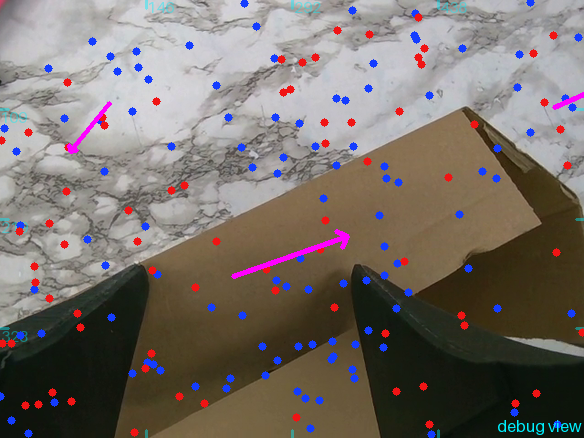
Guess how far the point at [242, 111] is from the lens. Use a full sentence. From the look of it, the point at [242, 111] is 345 millimetres from the camera.
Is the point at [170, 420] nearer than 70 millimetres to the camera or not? no
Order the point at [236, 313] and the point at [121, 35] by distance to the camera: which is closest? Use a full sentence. Comparing the point at [236, 313] with the point at [121, 35], the nearer to the camera is the point at [236, 313].
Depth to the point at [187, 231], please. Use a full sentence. Relative to the camera, the point at [187, 231] sits at a depth of 327 millimetres.
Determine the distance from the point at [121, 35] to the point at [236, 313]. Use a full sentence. The real-world distance between the point at [121, 35] and the point at [236, 313] is approximately 299 millimetres.
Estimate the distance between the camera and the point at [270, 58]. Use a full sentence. Measured from the camera, the point at [270, 58] is 354 millimetres away.
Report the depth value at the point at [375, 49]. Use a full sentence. The range from the camera to the point at [375, 49] is 371 millimetres.
